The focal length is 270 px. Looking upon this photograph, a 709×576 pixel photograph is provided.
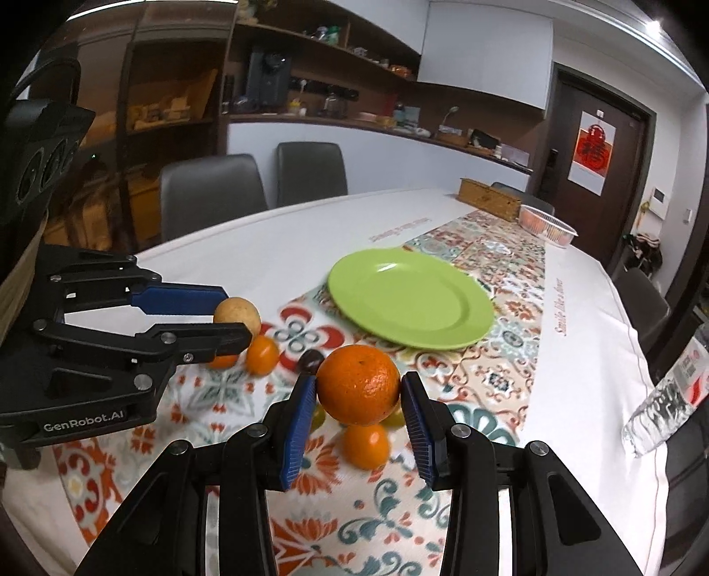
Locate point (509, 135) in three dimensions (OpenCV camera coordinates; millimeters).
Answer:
(1187, -1336, 1608)

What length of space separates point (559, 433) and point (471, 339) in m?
0.147

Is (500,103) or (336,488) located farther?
(500,103)

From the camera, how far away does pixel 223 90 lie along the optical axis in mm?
808

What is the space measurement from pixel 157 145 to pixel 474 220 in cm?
139.3

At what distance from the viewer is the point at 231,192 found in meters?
0.799

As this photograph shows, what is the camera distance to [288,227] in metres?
0.514

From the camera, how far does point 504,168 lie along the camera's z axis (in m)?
1.577

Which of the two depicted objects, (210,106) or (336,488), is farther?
(210,106)

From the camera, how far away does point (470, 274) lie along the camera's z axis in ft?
1.495

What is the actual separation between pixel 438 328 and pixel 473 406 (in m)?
0.104

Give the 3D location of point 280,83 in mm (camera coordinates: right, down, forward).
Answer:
(-431, -1225, 1092)

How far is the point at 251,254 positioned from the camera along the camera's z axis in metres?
0.405

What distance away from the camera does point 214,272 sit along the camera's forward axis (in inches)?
13.83

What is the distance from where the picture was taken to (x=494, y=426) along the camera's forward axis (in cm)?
21.1

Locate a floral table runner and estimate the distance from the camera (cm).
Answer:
(496, 377), 26.1 cm

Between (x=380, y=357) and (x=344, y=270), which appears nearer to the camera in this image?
(x=380, y=357)

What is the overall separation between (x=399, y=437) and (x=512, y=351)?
0.197m
